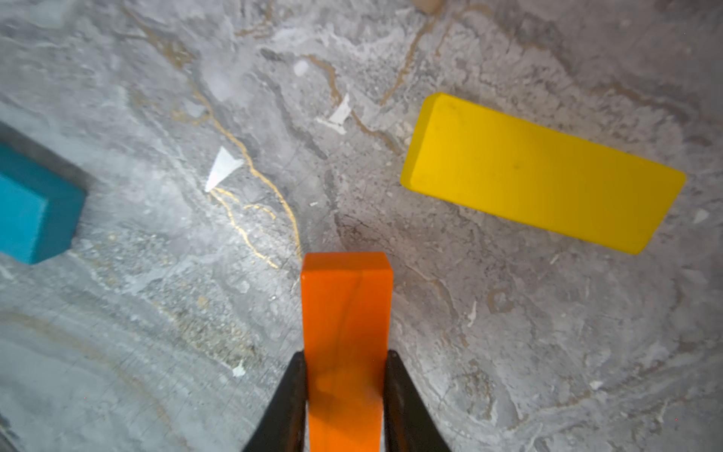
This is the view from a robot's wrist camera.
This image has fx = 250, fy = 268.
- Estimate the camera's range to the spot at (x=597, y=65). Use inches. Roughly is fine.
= 4
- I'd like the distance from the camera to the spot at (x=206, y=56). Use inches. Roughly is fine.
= 4
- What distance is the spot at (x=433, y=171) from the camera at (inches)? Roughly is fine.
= 3
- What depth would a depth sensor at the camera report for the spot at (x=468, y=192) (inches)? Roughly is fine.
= 3
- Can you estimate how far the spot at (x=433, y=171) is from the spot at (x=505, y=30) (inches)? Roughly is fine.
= 2
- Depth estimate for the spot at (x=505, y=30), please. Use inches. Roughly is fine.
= 3
